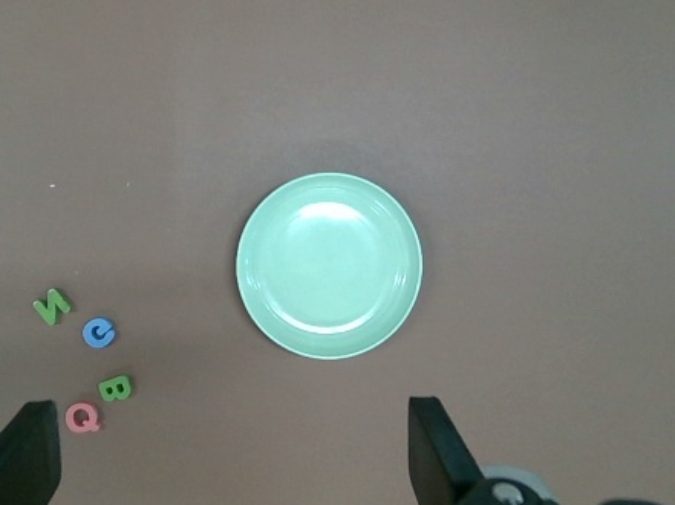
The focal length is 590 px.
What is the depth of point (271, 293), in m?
0.645
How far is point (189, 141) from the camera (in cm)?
64.8
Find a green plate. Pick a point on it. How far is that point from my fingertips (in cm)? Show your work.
Where the fingertips would meet: at (233, 409), depth ≈ 16.4 cm
Green plate: at (328, 265), depth ≈ 64.9 cm
Forward = object depth - fingertip depth = 64.9 - 16.4 = 48.5 cm
Right of the fingertips ≈ 7.1 cm
Down from the fingertips ≈ 1.9 cm
Straight-line distance = sqrt(forward^2 + right^2 + down^2) = sqrt(48.5^2 + 7.1^2 + 1.9^2) = 49.1 cm
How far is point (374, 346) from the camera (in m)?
0.629
